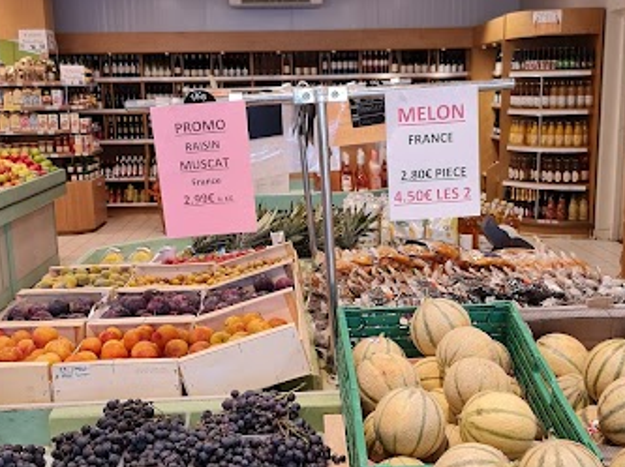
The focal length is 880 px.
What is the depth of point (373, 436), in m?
1.78
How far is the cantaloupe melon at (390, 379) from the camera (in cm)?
194.6
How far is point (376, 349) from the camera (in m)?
2.08
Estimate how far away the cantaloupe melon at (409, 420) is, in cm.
172.6
